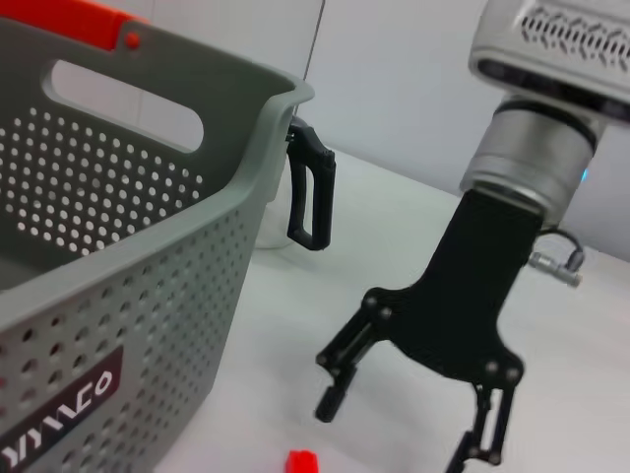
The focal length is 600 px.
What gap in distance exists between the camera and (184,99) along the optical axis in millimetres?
343

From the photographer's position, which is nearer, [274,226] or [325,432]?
[325,432]

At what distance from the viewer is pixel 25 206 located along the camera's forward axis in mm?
400

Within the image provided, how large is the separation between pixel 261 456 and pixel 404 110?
25.94 inches

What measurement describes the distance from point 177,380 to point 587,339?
0.439m

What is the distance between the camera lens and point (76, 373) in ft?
0.615

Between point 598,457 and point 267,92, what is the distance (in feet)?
1.082

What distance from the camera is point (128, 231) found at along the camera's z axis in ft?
1.255

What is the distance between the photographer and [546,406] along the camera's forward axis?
453 mm

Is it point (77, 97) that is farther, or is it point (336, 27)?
point (336, 27)

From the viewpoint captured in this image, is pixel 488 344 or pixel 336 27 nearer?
pixel 488 344

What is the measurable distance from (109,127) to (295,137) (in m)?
0.186

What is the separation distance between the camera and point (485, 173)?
0.308 metres

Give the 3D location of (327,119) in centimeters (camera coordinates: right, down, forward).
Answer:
(2.9, -18.8, 93.4)

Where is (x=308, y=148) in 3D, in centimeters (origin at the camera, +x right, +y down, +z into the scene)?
(0.0, -7.9, 51.1)

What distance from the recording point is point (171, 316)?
0.239 m

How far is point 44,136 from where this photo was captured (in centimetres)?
38.1
